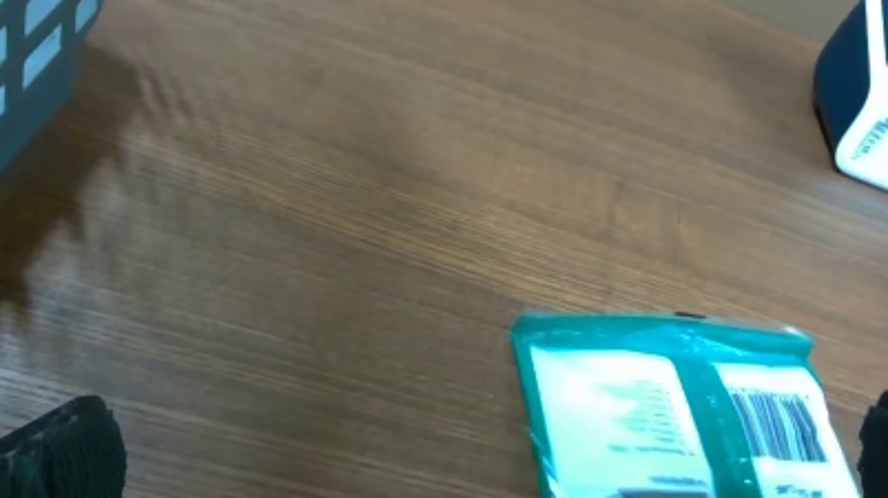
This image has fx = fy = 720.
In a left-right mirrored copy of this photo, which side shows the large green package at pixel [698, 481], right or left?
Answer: left
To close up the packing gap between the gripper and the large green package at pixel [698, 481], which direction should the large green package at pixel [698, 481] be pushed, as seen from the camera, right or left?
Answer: left
